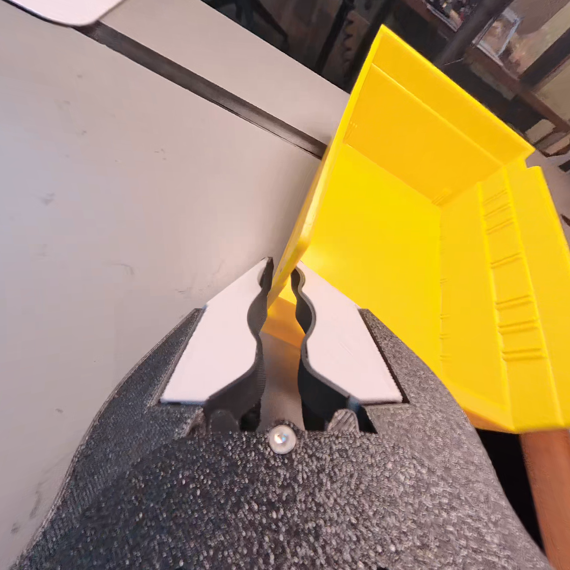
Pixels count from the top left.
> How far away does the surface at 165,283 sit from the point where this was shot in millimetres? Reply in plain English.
Looks like 165 millimetres.
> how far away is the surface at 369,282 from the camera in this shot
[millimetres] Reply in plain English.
The surface at 369,282 sits about 235 millimetres away.
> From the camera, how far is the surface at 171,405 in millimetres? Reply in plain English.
Depth: 62 millimetres.
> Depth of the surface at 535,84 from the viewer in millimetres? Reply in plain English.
It's about 1137 millimetres away.
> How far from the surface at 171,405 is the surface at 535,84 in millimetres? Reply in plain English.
Roughly 1901 millimetres in a straight line.
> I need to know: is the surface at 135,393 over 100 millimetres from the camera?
nope
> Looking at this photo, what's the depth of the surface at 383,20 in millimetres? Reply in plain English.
It's 1265 millimetres away.
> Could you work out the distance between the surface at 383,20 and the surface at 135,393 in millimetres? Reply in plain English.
About 1947 millimetres.
